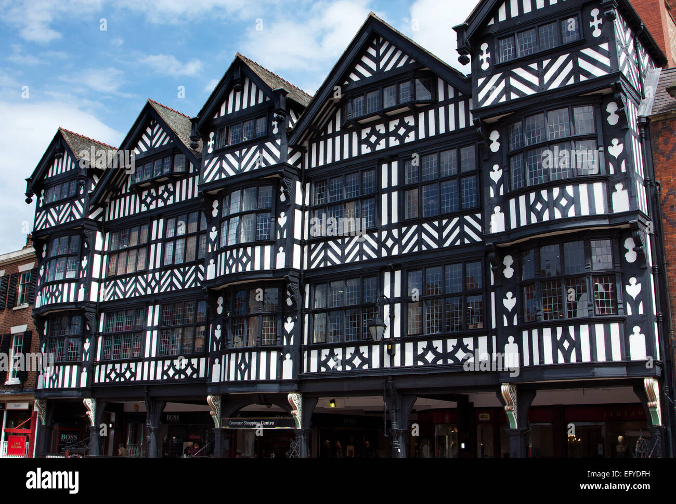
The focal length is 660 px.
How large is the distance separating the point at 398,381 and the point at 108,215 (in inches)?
531

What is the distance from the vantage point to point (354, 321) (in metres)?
16.9

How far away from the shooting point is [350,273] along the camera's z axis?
56.4 ft

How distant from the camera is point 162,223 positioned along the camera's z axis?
22.3 meters

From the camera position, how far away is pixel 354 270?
1708 cm

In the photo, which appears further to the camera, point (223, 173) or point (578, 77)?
point (223, 173)

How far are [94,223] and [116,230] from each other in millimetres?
855

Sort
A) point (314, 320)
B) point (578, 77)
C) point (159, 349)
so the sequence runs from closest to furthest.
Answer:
point (578, 77) → point (314, 320) → point (159, 349)

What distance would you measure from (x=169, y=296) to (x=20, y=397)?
350 inches

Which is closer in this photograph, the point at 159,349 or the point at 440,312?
the point at 440,312

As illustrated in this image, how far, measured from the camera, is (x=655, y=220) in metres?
14.0

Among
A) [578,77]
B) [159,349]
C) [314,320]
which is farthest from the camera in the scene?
[159,349]

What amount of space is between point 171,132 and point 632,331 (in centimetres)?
1562

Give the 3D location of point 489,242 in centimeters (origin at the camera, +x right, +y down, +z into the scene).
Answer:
(329, -20, 1449)

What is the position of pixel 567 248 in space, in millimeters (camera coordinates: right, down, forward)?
(4702, -80, 13641)

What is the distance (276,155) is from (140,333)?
8026 millimetres

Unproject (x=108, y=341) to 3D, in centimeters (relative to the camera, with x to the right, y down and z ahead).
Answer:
(-787, 306, 2278)

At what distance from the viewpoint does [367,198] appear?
1731cm

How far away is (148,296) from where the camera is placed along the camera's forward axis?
72.4 ft

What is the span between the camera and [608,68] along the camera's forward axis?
535 inches

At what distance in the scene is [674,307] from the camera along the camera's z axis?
1345 cm

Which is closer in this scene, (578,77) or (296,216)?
(578,77)

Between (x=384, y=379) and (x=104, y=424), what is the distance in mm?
11908
